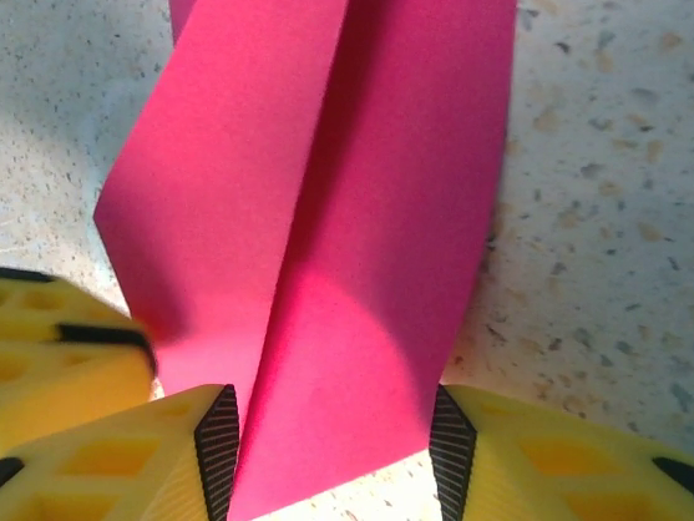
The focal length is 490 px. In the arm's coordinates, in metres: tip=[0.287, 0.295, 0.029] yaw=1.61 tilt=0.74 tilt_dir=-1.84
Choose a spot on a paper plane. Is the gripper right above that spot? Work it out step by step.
Paper plane: pixel (349, 148)
Where the gripper would land: (388, 368)
Gap right in the picture ≈ -0.007 m
Gap up in the picture ≈ 0.047 m
Picture right, in the arm's axes = (cos(yaw), sin(yaw)) = (cos(1.61), sin(1.61)) = (-0.039, 0.999)
Picture up, in the arm's axes = (-sin(yaw), cos(yaw)) = (-0.999, -0.039)
Move = gap right × picture right + gap up × picture up = -0.007 × (-0.039, 0.999) + 0.047 × (-0.999, -0.039) = (-0.047, -0.009) m
Target = tip + move = (0.287, 0.295) + (-0.047, -0.009) = (0.240, 0.286) m
Distance to move = √((-0.047)² + (-0.009)²) = 0.048 m
Lined up (within 0.02 m)? 0.048 ≥ 0.02, so no
